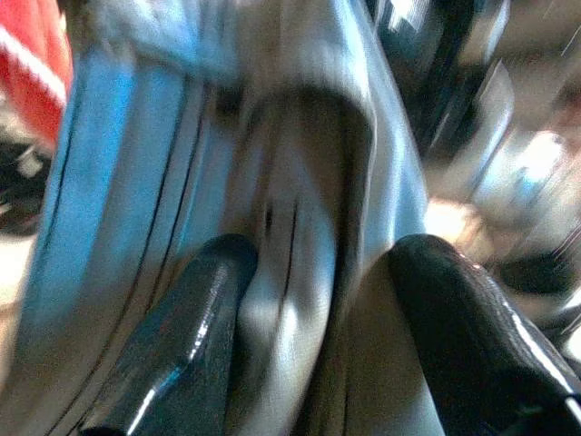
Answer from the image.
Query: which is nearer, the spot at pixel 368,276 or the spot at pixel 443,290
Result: The spot at pixel 443,290, it seems.
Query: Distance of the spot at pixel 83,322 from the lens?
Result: About 90 mm from the camera.
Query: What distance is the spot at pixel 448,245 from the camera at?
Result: Maybe 88 mm.
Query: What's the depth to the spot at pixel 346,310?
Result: Maybe 89 mm.
